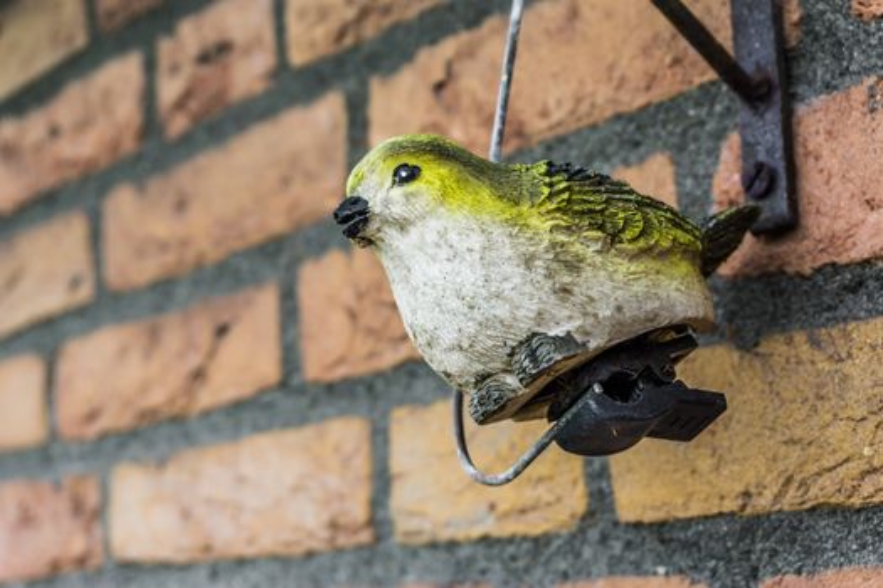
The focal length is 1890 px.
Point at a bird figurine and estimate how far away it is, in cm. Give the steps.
Position in the image: (525, 262)
Endpoints: (343, 232), (710, 296)
Span in the image = sqrt((710 - 343)^2 + (296 - 232)^2) = 373 px
Physical span ≈ 14.3 cm
Depth = focal length * physical span / span in the image = 1890 * 14.3 / 373 = 72.5 cm
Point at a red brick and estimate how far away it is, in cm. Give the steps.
Position in the image: (248, 498)
Endpoints: (110, 521), (369, 477)
Span in the image = sqrt((369 - 110)^2 + (521 - 477)^2) = 263 px
Physical span ≈ 14.8 cm
Depth = focal length * physical span / span in the image = 1890 * 14.8 / 263 = 106.4 cm
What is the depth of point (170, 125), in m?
1.180
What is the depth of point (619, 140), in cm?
91.0
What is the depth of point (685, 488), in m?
0.852
